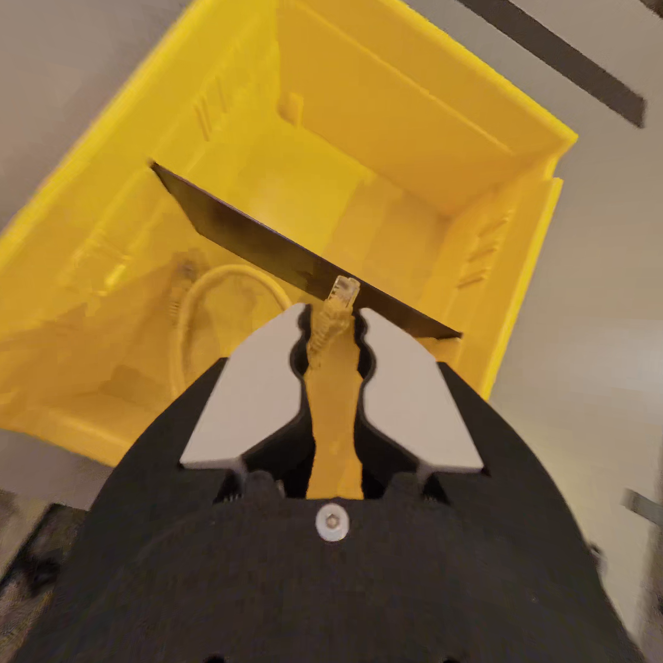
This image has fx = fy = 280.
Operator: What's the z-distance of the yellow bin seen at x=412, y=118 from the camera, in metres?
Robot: approx. 0.203 m
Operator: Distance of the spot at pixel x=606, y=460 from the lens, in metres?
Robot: approx. 0.285 m
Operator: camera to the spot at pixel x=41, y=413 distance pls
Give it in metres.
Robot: approx. 0.145 m
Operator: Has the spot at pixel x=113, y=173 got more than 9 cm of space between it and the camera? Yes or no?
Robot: yes
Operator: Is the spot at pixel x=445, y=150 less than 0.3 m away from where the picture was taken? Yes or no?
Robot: yes
